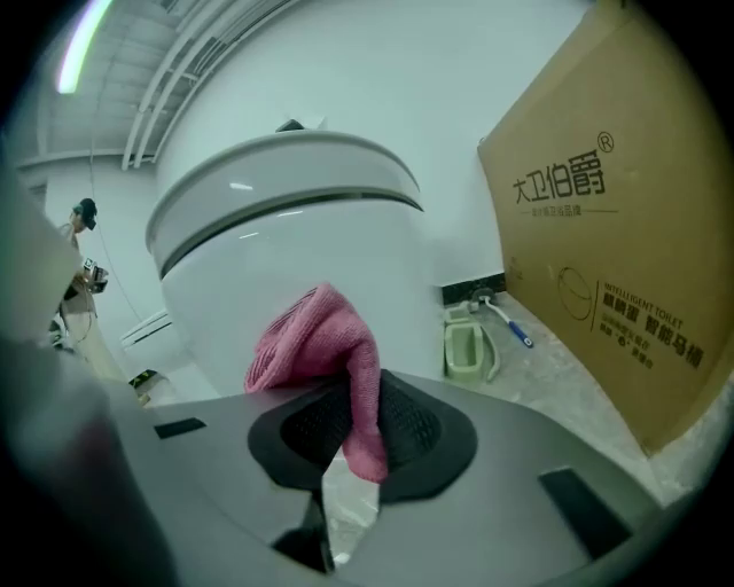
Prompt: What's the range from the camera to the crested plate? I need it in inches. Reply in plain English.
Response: I'd need a view that shows the crested plate, and this one doesn't.

Prompt: Need to know if the point at column 412, row 137 is further from the camera than the toilet brush holder. Reply YES or NO.
Response: YES.

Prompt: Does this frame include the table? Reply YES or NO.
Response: NO.

Prompt: What is the distance between the point at column 492, row 281 and the pink cloth located at column 327, row 355, measured point to point? I need it in inches. Reply in plain English.
Response: The vector from the point at column 492, row 281 to the pink cloth located at column 327, row 355 has a length of 32.5 inches.

